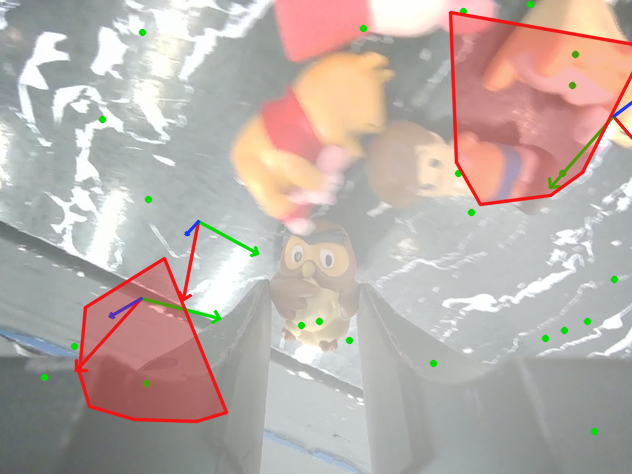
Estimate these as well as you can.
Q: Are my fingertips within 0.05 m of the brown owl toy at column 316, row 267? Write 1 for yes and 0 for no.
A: 1
